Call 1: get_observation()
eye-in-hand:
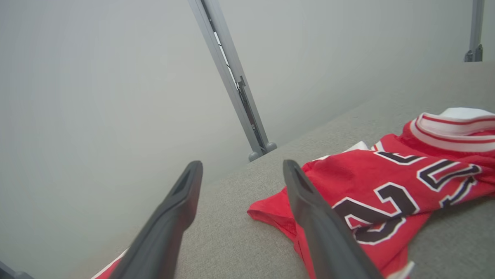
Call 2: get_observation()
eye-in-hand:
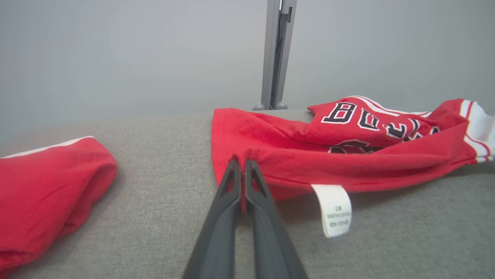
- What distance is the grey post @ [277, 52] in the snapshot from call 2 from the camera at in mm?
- 576 mm
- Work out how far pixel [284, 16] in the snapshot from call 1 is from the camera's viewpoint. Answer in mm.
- 615 mm
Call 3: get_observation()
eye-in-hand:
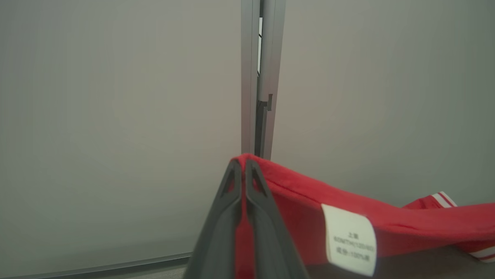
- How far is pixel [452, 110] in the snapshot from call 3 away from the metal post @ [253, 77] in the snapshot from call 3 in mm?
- 546 mm
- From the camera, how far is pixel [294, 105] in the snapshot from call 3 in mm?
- 419 mm
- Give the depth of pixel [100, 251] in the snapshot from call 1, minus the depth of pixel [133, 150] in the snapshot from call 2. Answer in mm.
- 123 mm
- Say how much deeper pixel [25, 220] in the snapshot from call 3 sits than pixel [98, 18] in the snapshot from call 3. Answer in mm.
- 98 mm
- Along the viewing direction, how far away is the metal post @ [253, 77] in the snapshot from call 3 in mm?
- 377 mm
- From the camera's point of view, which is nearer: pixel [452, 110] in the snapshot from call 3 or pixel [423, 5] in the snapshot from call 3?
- pixel [423, 5] in the snapshot from call 3
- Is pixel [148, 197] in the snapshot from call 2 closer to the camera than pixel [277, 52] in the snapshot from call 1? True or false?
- true
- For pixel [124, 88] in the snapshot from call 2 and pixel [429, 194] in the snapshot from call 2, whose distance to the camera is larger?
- pixel [124, 88] in the snapshot from call 2
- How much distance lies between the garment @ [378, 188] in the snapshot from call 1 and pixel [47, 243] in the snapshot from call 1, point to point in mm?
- 960 mm
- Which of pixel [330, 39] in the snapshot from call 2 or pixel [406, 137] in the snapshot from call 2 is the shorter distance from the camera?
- pixel [406, 137] in the snapshot from call 2
